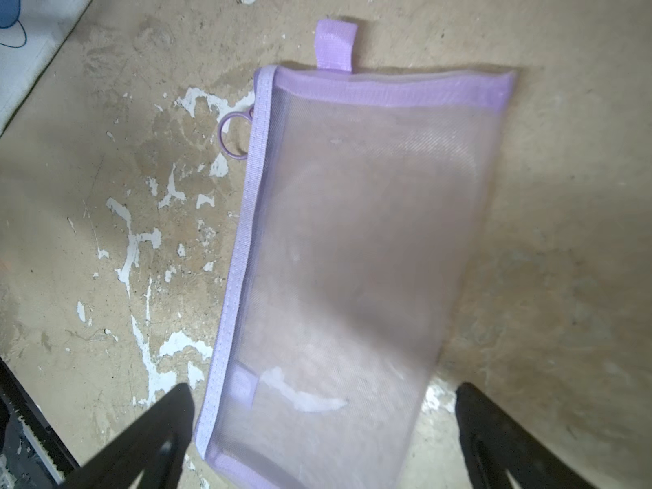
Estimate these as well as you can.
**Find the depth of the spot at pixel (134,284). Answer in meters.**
Approximately 0.207 m

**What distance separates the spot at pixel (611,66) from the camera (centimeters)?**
Approximately 9.6 cm

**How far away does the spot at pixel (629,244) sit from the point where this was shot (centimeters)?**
Approximately 9.5 cm

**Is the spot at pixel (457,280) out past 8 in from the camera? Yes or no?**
No

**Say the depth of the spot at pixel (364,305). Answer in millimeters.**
Approximately 134 mm

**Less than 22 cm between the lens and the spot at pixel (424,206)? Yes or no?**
Yes

